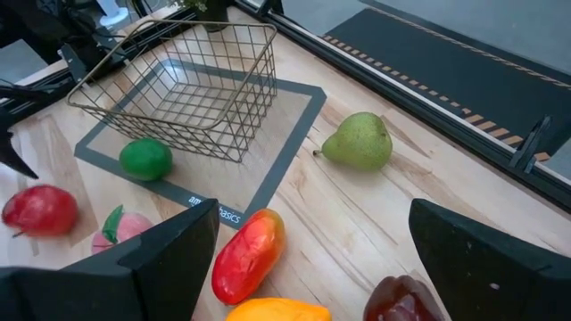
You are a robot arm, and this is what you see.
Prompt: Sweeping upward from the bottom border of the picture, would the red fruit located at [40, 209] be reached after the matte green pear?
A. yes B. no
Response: B

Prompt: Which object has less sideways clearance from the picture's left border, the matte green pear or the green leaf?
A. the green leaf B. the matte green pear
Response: A

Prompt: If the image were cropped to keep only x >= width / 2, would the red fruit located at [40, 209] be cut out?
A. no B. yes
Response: B

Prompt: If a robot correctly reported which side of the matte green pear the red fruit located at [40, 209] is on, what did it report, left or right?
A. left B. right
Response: A

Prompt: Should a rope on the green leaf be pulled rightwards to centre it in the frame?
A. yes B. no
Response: A

